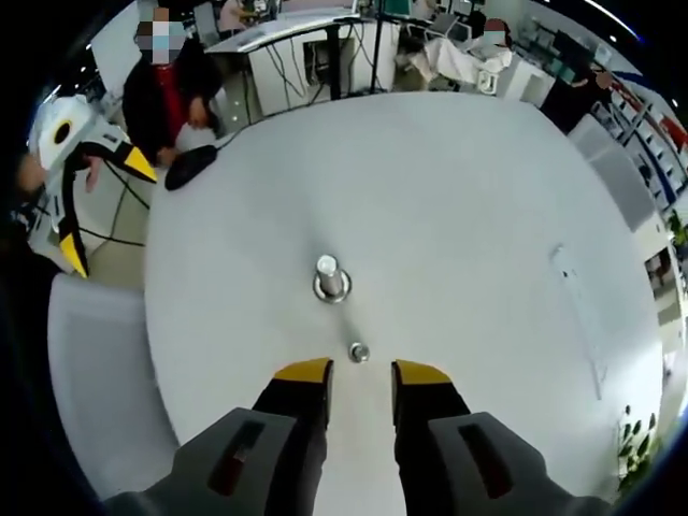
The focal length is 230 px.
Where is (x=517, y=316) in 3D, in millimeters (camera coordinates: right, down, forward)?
(199, 65, 216)

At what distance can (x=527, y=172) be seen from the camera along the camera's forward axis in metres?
0.317

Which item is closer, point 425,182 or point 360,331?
point 360,331

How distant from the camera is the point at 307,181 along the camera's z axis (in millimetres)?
283

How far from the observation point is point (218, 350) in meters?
0.200

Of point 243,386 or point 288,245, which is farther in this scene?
point 288,245

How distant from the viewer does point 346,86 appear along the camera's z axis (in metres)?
1.466

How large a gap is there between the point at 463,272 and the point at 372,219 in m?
0.122

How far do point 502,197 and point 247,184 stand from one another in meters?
0.377

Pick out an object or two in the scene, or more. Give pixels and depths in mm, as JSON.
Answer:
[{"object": "small bolt", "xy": [357, 350], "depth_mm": 203}, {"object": "large bolt", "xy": [330, 277], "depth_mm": 169}]

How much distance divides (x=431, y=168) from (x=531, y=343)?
27.6cm

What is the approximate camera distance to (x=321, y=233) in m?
0.253

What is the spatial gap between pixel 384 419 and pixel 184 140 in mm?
1107

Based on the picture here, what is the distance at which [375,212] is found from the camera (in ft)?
0.869

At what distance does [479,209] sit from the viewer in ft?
0.897

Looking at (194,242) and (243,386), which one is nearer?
(243,386)

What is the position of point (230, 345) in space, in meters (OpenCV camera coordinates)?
(-0.125, 0.086, 0.203)

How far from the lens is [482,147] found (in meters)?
0.331
